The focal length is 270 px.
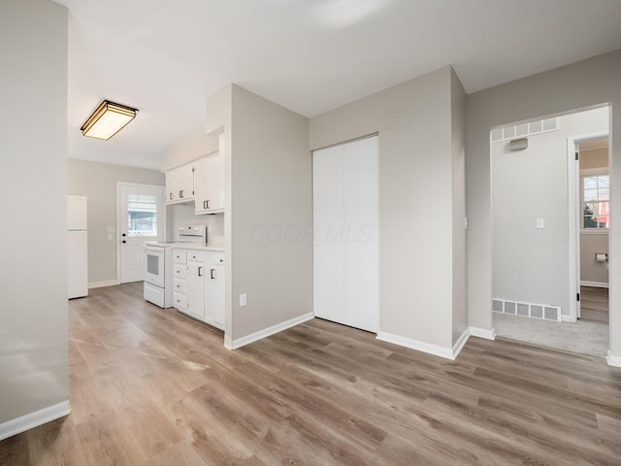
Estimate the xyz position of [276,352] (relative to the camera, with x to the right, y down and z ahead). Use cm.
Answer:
(-32, 111, 251)

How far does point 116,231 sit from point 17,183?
15.8 feet

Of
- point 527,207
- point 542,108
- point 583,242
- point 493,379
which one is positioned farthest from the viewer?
point 583,242

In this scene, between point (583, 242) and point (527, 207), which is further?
point (583, 242)

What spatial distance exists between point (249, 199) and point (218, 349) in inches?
58.6

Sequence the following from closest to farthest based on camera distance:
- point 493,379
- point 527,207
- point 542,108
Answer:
point 493,379 → point 542,108 → point 527,207

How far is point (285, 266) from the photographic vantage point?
315 centimetres

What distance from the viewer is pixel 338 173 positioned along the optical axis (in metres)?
3.28

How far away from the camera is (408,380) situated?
6.69 ft

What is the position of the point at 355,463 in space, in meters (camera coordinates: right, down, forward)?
(0.22, 1.13, 1.32)

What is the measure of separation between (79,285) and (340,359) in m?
4.67

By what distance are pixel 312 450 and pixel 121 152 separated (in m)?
5.60

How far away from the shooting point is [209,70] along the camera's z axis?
241cm

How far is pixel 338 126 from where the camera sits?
3.16 meters

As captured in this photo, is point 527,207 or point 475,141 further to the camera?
point 527,207

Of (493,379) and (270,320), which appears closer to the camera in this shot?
(493,379)

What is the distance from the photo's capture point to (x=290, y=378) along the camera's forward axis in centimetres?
208

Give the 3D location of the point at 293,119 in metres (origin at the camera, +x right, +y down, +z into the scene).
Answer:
(-0.21, -1.37, 3.28)

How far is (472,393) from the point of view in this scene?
6.13ft

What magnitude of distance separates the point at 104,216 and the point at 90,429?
5.21m

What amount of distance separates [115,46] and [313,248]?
2.68 metres

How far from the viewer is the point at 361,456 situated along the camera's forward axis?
136cm

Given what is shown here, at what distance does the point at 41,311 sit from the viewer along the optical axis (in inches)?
62.9
